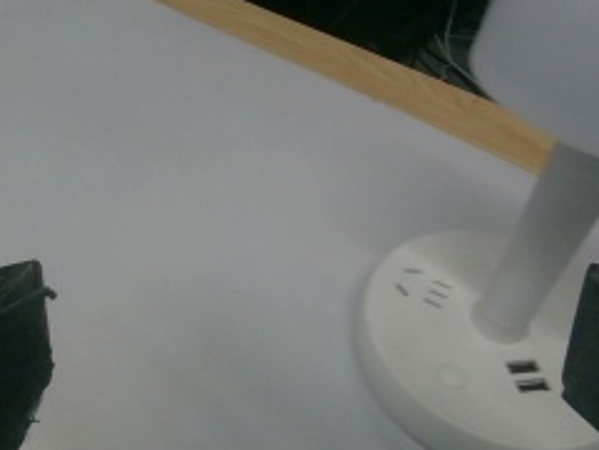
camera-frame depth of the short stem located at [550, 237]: 19.5 cm
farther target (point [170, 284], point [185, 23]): Point [185, 23]
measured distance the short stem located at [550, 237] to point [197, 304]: 16.1 cm
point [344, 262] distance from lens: 29.9 cm
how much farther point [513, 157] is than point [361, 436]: 19.3 cm
